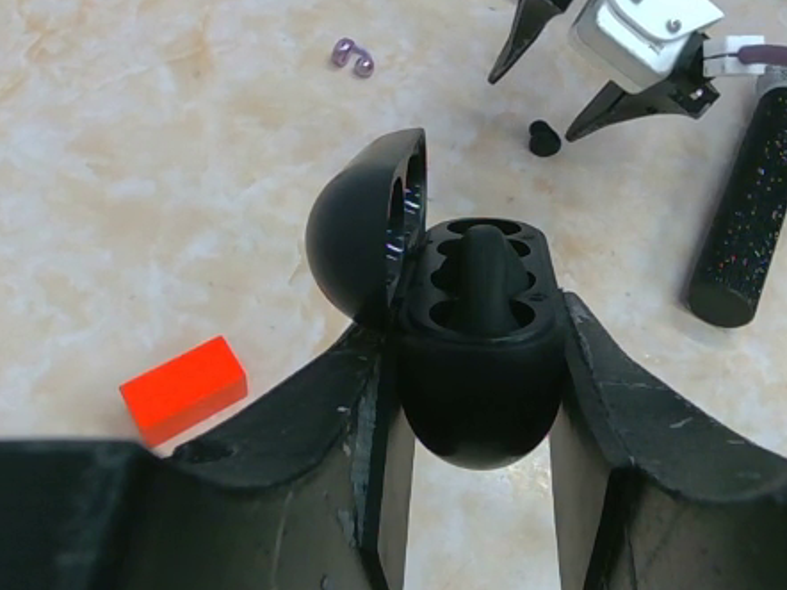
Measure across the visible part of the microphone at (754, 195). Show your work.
Physical span ≈ 3.7 cm
Endpoints: (727, 185), (785, 206)
Span in the image = √((785 − 727)² + (206 − 185)²) = 62 px
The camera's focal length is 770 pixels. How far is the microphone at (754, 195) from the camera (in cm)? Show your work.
Depth = focal length × physical span ÷ span in the image = 770 × 3.7 ÷ 62 = 46.0 cm
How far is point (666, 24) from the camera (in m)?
0.31
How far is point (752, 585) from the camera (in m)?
0.04
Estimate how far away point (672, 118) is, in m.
0.55
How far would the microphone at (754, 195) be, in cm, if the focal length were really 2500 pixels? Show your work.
Depth = focal length × physical span ÷ span in the image = 2500 × 3.7 ÷ 62 = 149.2 cm
